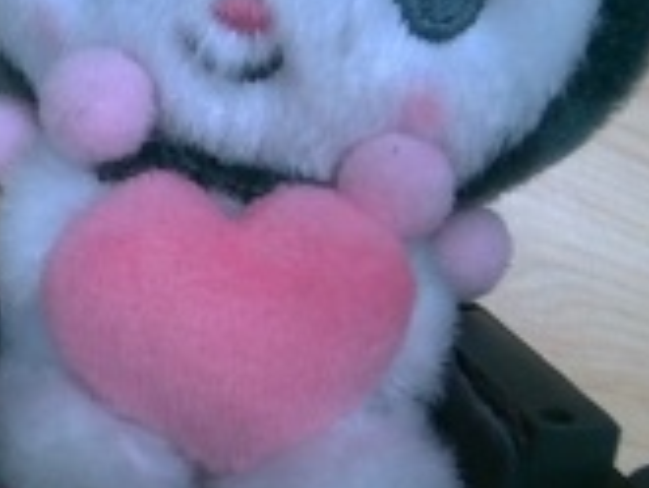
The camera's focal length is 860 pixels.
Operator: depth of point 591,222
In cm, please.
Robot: 31.4
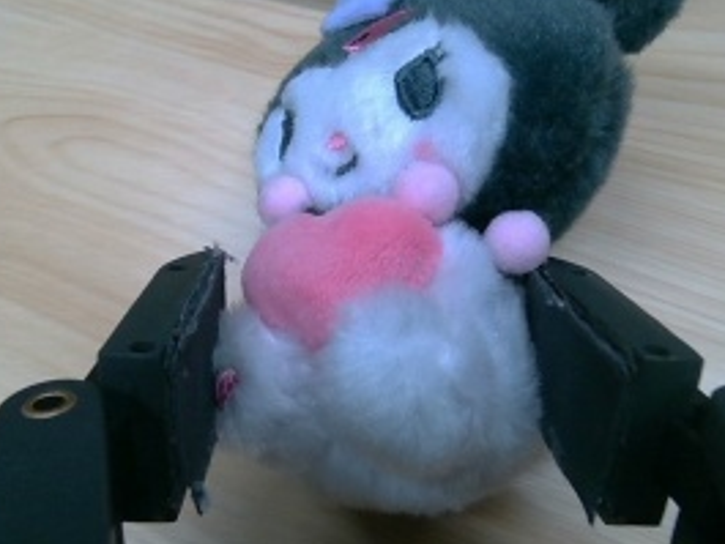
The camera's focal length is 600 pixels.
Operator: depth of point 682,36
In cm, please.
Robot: 17.5
